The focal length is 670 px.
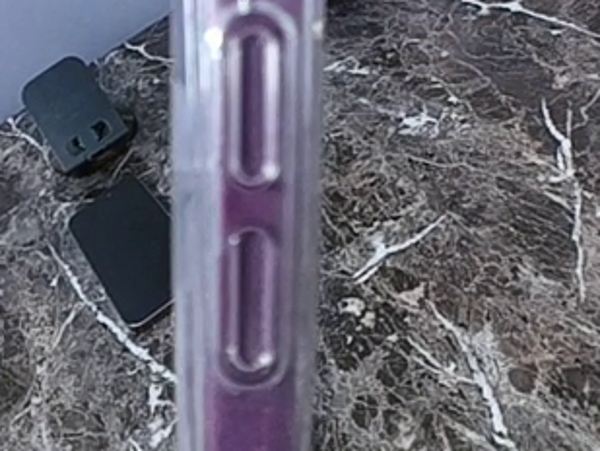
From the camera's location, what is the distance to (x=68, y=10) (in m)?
0.73

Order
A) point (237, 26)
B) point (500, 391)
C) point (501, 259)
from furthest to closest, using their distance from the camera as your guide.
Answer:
point (501, 259), point (500, 391), point (237, 26)

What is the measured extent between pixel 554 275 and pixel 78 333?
31.2 centimetres

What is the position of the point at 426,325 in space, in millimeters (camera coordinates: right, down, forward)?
(71, 56, 367)

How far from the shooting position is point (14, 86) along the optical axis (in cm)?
73.8

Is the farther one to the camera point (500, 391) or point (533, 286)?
point (533, 286)

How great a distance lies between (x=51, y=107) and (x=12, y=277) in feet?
0.52

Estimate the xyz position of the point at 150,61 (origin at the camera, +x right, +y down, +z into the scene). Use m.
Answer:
(-0.159, -0.175, 0.682)

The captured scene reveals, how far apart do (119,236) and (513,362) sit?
299 mm

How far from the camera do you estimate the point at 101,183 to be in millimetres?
556

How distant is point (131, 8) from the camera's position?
76.8cm

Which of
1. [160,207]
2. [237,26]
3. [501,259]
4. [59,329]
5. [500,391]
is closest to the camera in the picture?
[237,26]

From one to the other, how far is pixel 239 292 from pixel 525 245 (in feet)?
1.17

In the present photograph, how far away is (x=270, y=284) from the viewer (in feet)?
0.16

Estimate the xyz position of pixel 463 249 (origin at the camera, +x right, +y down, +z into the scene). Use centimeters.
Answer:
(9.7, 1.5, 39.1)

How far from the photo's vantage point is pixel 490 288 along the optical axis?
0.37 m

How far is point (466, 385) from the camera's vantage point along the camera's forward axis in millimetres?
334

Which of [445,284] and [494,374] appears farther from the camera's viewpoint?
[445,284]

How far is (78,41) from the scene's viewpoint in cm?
75.5

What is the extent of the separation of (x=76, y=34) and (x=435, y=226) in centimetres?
54.0

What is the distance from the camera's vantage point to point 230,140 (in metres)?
0.05

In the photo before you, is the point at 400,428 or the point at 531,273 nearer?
the point at 400,428

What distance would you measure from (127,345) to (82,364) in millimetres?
35
